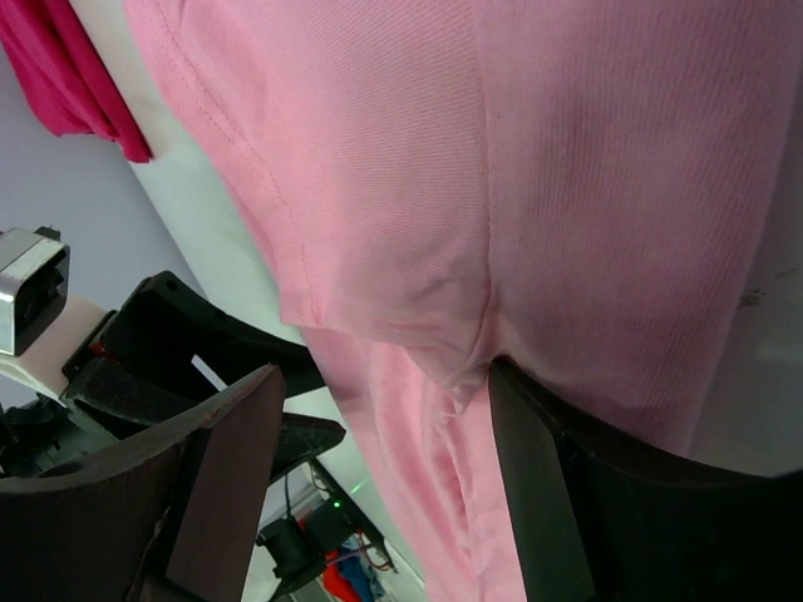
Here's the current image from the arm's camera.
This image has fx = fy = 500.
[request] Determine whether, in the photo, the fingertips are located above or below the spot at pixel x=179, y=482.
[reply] above
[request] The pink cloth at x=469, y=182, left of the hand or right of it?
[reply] right
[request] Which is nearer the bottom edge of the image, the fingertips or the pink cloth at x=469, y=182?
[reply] the fingertips
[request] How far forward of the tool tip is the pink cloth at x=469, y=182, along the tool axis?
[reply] roughly 9 millimetres
